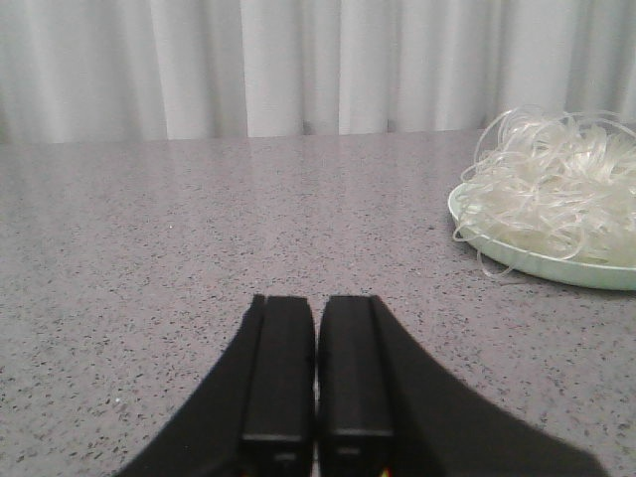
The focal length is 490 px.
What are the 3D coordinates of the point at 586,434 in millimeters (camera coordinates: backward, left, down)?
(-195, -106, 87)

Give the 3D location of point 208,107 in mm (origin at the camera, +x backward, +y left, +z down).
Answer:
(-705, 160, -157)

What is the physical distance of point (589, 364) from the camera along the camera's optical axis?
233mm

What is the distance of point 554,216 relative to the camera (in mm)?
281

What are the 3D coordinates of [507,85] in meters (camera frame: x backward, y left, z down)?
(-0.706, -0.271, -0.188)

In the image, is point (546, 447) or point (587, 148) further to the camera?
point (587, 148)

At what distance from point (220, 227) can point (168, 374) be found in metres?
0.18

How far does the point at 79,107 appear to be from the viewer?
2.275ft

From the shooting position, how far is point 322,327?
105 millimetres

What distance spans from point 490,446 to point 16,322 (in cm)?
29.8

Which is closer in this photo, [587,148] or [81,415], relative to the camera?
[81,415]

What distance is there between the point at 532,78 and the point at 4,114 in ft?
2.43

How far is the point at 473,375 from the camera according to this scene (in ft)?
0.75

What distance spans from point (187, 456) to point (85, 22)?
0.72m

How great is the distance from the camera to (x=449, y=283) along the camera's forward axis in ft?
1.00

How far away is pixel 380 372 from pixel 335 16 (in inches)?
25.81

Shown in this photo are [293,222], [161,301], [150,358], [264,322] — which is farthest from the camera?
[293,222]

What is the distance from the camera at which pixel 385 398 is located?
0.269 ft

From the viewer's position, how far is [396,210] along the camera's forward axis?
424mm

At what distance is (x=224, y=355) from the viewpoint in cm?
8.9

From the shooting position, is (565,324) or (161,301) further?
(161,301)

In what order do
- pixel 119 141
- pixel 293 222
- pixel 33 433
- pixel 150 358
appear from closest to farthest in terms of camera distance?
pixel 33 433 < pixel 150 358 < pixel 293 222 < pixel 119 141

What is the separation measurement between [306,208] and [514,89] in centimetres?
42.7
